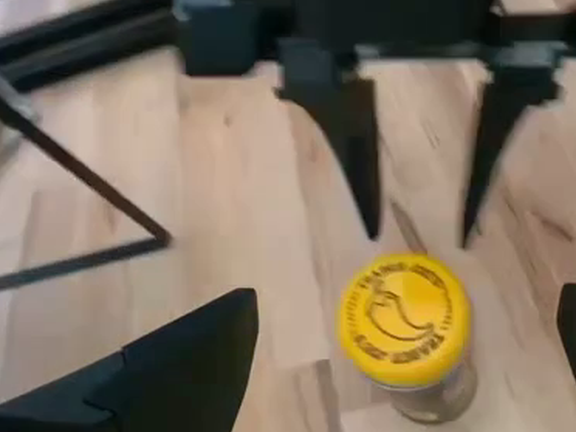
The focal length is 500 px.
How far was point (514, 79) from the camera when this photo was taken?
0.563ft

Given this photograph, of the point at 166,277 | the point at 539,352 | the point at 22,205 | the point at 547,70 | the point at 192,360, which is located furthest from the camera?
the point at 22,205

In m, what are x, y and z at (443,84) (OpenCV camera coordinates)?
(0.116, -0.098, 0.361)

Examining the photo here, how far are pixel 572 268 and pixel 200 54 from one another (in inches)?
8.79

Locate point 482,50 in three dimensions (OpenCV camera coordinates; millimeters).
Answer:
(73, -63, 181)

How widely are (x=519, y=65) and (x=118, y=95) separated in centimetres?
38.2

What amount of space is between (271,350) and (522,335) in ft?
0.47

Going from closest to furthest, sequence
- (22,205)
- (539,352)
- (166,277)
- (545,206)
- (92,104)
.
(539,352), (545,206), (166,277), (22,205), (92,104)

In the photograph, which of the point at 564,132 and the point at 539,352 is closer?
the point at 539,352

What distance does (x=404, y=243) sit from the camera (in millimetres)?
307

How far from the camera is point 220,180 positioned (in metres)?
0.38

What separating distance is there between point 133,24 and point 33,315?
10.80 inches

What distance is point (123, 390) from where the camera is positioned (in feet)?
0.21

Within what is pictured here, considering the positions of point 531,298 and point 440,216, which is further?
point 440,216

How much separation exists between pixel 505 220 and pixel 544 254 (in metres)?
0.03

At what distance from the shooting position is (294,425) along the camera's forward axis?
0.28 metres

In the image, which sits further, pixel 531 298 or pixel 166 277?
pixel 166 277

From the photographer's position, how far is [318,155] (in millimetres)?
365

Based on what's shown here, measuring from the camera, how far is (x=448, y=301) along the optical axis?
0.556 ft

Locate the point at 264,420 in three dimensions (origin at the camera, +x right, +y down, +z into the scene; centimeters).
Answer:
(-1.3, 11.4, 28.3)

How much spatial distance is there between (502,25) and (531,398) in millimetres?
182

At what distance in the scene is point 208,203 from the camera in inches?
14.82

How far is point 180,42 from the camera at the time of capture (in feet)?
0.68
